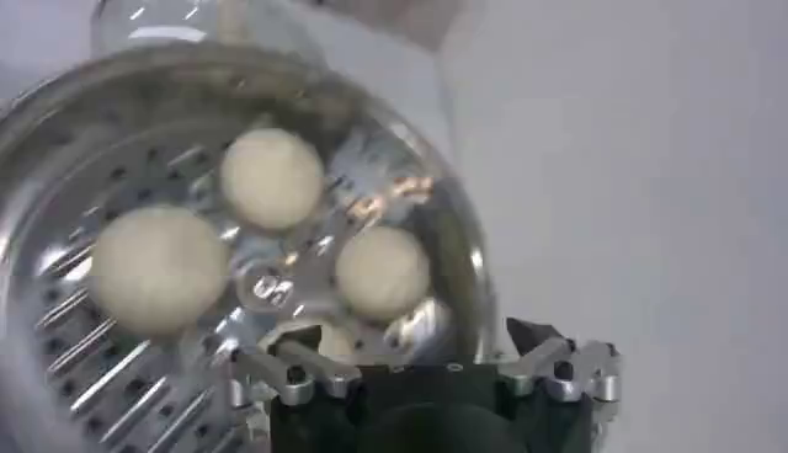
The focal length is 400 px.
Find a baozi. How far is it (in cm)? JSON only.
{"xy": [273, 176], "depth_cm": 27.1}
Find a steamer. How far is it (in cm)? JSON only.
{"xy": [49, 136], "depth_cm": 21.6}
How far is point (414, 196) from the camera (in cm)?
32.8
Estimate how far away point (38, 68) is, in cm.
43.0
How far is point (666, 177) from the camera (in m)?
0.383
